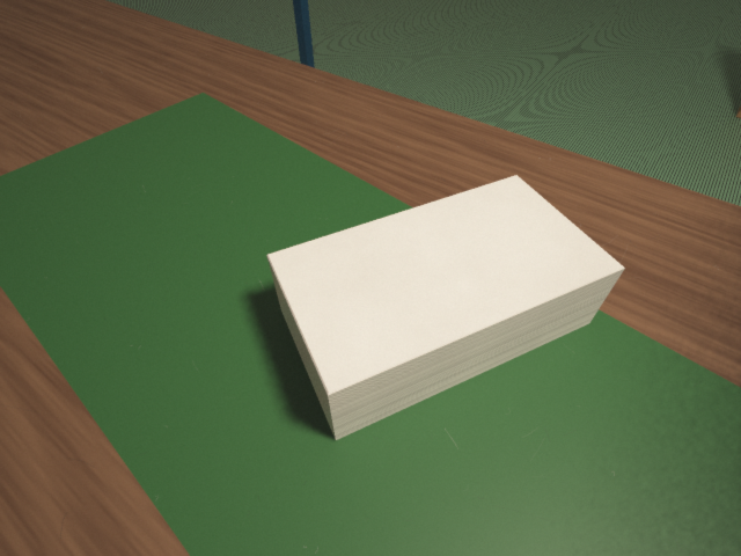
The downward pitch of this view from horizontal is 49 deg.
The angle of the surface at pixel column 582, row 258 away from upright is 90 deg.
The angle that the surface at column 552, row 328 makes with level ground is 90 deg.
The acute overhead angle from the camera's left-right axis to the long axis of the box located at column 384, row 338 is 25 deg.
